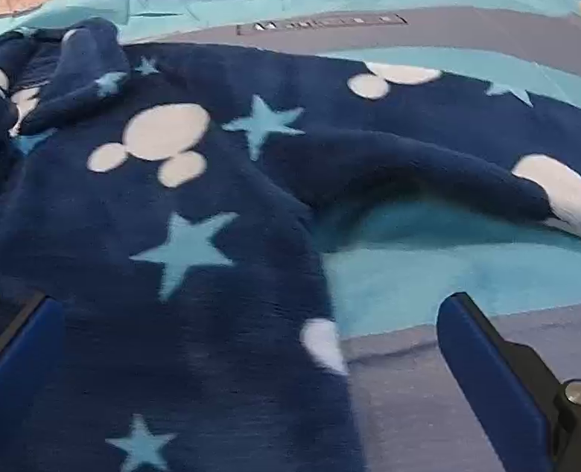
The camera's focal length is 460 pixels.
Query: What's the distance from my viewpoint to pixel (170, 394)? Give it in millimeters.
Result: 168 mm
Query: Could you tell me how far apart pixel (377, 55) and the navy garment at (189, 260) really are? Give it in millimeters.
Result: 237 mm
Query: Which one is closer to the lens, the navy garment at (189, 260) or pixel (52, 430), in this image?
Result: pixel (52, 430)
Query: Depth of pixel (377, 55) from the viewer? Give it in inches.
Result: 13.5 in
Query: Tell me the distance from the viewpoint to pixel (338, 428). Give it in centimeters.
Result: 14.7 cm
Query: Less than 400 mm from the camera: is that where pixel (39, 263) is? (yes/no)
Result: yes
